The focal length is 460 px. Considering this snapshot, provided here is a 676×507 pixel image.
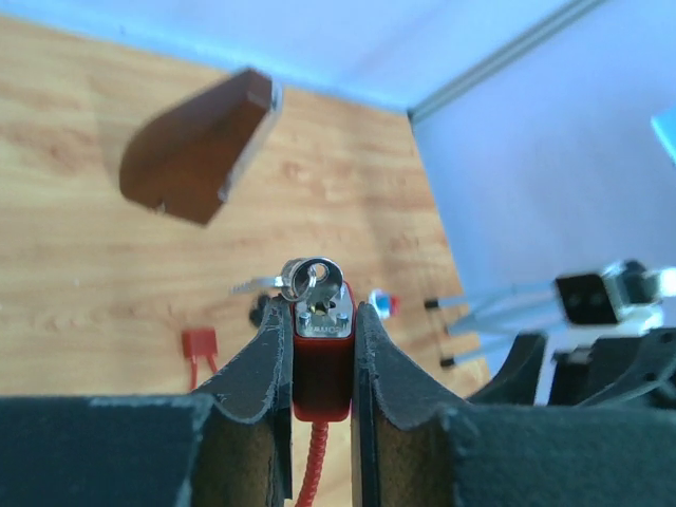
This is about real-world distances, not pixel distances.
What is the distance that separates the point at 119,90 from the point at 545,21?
71.3 cm

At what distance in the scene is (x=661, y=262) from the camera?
2.373 feet

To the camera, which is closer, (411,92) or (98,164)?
(98,164)

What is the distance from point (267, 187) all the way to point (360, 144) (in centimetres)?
25.6

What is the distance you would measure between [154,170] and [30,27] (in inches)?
8.58

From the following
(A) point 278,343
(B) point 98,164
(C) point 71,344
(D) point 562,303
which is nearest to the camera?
(A) point 278,343

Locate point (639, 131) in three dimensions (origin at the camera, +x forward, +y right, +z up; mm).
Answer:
(733, 484, 196)

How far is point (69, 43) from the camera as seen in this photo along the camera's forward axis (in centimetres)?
50.9

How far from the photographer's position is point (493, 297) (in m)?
0.765

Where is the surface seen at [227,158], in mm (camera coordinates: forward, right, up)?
(446, -108, 92)

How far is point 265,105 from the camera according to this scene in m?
0.401

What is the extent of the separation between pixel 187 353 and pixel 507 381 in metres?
0.327

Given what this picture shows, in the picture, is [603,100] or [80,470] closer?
[80,470]

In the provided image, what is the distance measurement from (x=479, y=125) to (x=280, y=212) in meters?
0.502

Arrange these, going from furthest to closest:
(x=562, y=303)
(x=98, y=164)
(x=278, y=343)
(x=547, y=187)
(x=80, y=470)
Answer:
1. (x=547, y=187)
2. (x=98, y=164)
3. (x=562, y=303)
4. (x=278, y=343)
5. (x=80, y=470)

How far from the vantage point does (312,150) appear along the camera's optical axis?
731 millimetres

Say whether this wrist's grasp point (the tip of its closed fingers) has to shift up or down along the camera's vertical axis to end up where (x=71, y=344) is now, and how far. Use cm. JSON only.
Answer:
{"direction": "down", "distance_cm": 6.5}

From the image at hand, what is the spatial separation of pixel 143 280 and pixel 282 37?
1.375ft

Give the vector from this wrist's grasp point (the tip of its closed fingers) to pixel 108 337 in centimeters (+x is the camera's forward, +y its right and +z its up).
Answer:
(28.9, -22.0, -6.3)

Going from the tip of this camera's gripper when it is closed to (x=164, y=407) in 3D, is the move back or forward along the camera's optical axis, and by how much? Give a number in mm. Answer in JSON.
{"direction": "back", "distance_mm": 115}

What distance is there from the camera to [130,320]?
0.456 metres

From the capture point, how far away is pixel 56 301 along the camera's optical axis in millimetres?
418

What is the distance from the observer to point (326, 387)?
0.122 m

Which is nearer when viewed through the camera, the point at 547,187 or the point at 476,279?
the point at 547,187

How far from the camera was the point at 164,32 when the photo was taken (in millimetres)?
597

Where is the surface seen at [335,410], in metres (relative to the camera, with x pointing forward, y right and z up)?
(0.124, -0.001, -0.043)

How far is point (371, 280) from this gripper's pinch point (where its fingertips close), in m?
0.580
